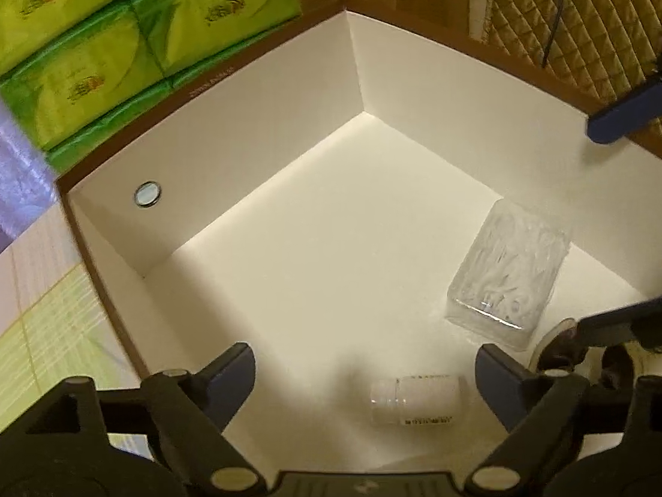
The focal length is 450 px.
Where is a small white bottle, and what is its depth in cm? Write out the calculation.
Position in the image: (430, 399)
Edges: (370, 400), (461, 400)
Apparent size = 461 - 370 = 91 px
True size: about 4.8 cm
Distance = focal length * true size / apparent size = 450 * 4.8 / 91 = 23.7 cm
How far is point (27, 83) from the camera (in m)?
0.265
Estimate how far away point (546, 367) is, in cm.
21.4
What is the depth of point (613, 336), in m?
0.144
